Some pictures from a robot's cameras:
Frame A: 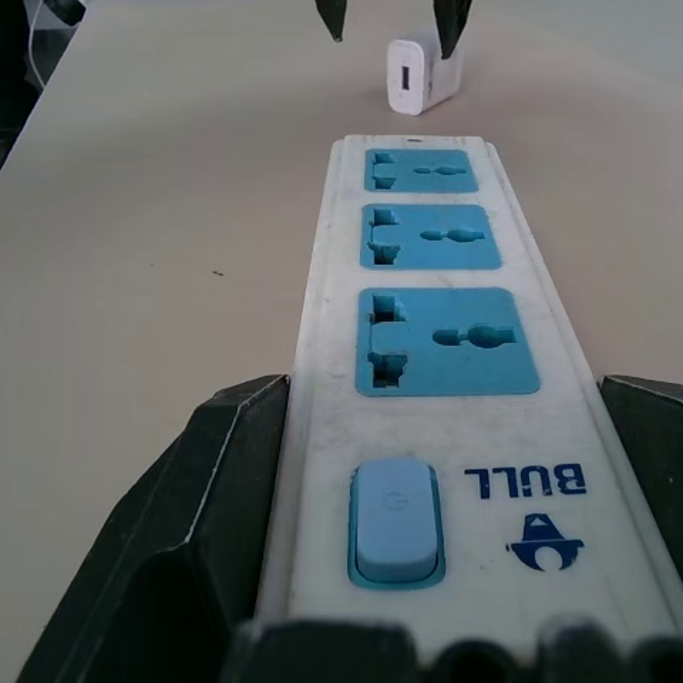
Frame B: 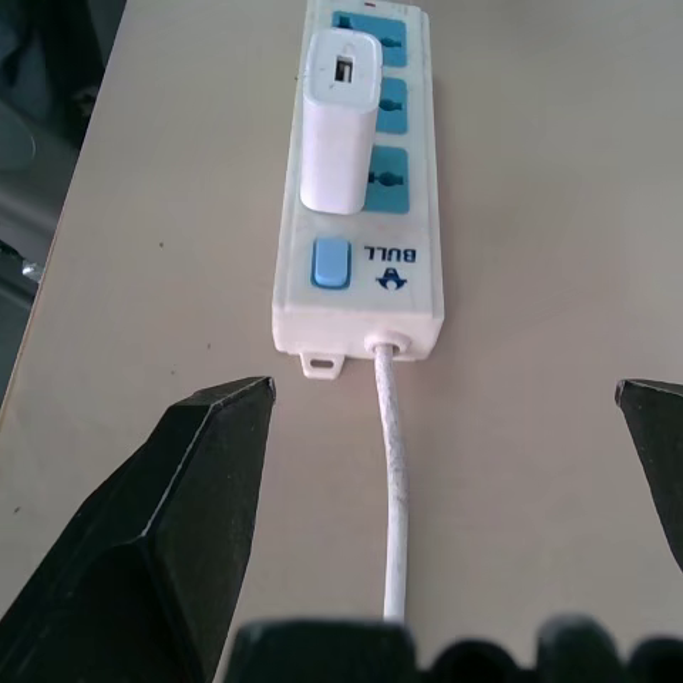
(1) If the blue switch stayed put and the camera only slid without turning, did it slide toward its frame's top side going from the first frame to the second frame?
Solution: no
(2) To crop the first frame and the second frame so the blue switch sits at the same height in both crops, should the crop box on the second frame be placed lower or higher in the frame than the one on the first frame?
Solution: higher
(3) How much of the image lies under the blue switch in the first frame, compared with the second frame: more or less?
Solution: less
